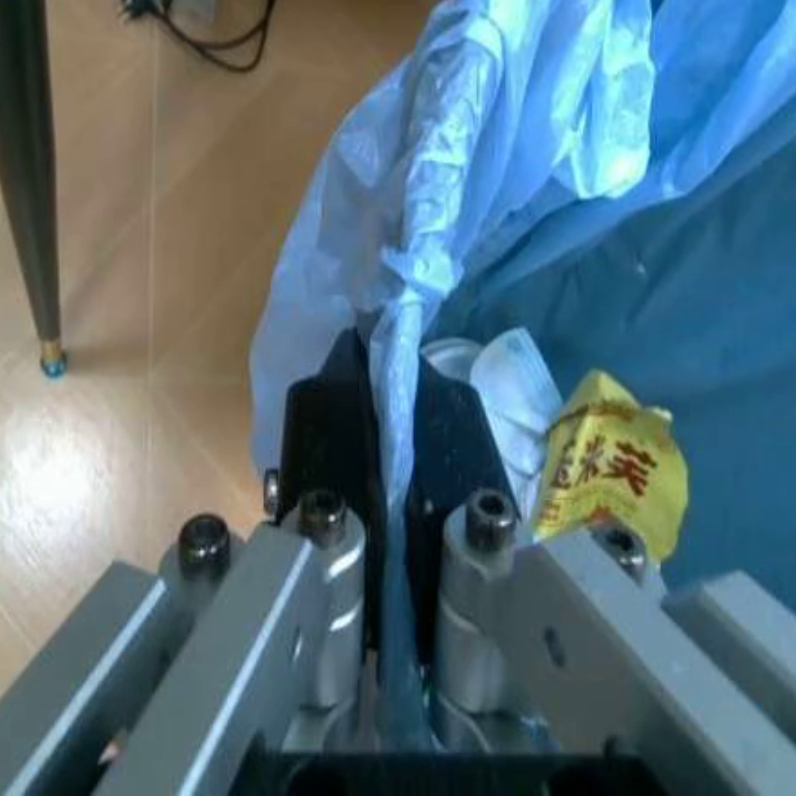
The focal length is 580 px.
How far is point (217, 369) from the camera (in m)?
0.82
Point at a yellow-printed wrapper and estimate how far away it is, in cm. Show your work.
Pixel: (614, 462)
Edge pixels: (547, 451), (685, 478)
Apparent span = sqrt((685 - 547)^2 + (478 - 451)^2) = 141 px
Real span: about 5.2 cm
Depth = focal length * real span / apparent span = 580 * 5.2 / 141 = 21.4 cm
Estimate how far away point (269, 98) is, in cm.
91.6
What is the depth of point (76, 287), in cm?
79.2
